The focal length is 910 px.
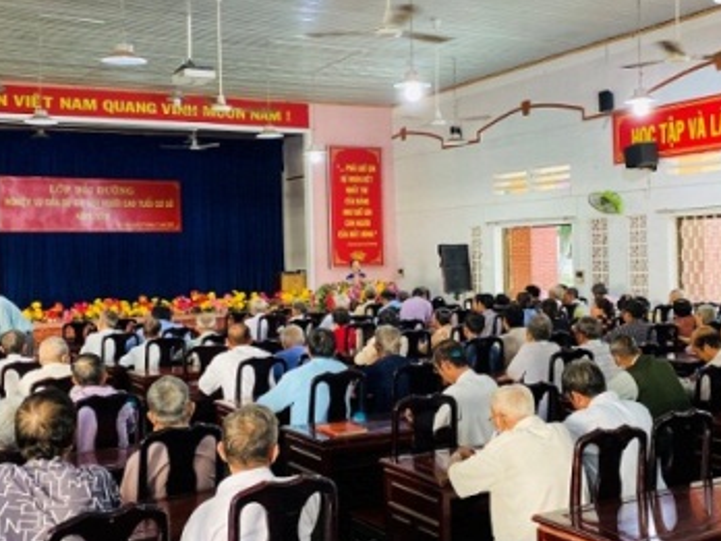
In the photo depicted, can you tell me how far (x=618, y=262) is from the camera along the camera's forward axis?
1163 cm

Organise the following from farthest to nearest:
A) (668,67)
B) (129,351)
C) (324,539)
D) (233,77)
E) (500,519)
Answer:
(233,77), (668,67), (129,351), (500,519), (324,539)

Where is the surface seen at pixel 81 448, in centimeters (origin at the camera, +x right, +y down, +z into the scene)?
(-134, 85, 443)

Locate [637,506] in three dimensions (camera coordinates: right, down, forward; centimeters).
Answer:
(93, 79, 307)

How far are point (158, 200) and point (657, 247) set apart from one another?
8.84 metres

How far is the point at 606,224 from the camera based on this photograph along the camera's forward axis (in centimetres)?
1181

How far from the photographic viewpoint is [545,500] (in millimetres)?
3239

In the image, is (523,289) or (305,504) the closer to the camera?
(305,504)

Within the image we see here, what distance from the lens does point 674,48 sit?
835cm

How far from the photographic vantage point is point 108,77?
12947 millimetres

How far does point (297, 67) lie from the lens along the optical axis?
1251 centimetres

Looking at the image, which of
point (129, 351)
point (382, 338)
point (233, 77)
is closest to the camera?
point (382, 338)

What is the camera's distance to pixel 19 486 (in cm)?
259

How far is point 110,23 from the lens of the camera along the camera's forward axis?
32.9 ft

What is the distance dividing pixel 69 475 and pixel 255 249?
47.2 ft

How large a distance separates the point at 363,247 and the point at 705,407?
10501mm

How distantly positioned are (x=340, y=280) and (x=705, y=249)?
6.27 metres

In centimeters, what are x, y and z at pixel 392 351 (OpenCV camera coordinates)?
(21, 52, 589)

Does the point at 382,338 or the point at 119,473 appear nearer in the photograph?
the point at 119,473

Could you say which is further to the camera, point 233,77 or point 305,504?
point 233,77

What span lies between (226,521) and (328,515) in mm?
286

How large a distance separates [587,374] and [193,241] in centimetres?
1330

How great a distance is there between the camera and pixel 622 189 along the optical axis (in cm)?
1154
